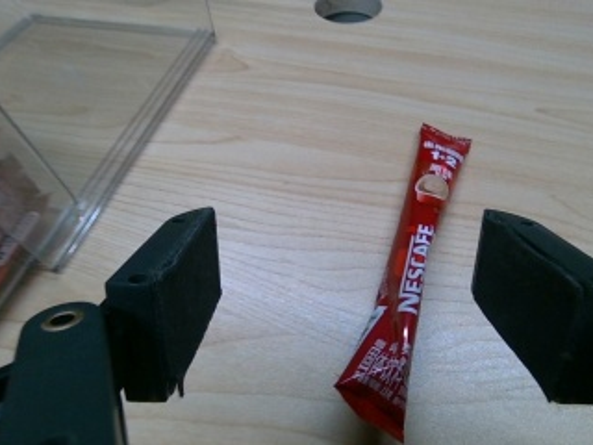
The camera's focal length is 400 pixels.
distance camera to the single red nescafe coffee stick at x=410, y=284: 0.141 m
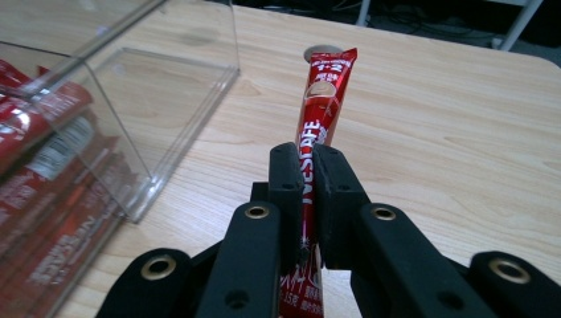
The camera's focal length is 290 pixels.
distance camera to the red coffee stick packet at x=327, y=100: 0.126 m
